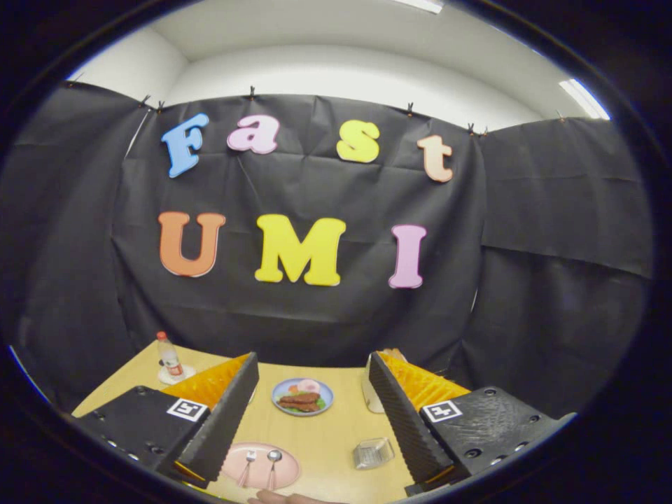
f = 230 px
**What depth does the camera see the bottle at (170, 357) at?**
I'd estimate 48.4 cm.

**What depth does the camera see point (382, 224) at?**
I'd estimate 89.0 cm.

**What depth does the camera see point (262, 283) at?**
I'd estimate 85.0 cm.

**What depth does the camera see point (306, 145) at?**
I'd estimate 80.4 cm.

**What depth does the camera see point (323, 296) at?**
I'd estimate 89.1 cm.

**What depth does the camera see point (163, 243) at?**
I'd estimate 76.4 cm.

